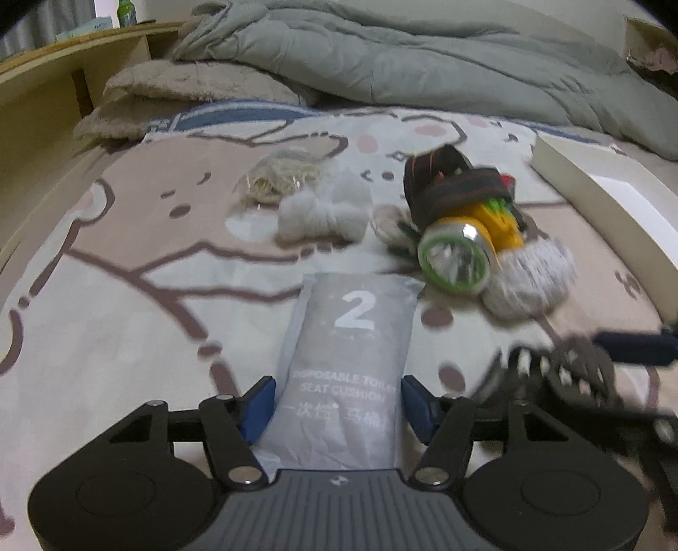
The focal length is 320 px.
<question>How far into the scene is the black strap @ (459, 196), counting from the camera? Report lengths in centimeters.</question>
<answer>~18.2 cm</answer>
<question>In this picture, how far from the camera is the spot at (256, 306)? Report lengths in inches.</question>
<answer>~8.2 in</answer>
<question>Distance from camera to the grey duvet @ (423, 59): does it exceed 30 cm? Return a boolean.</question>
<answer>True</answer>
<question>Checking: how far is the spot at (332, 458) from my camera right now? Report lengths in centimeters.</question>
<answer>~11.1 cm</answer>
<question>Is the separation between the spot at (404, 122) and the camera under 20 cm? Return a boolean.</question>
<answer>False</answer>
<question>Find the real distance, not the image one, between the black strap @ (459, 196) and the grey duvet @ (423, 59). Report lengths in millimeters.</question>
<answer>~631 mm</answer>
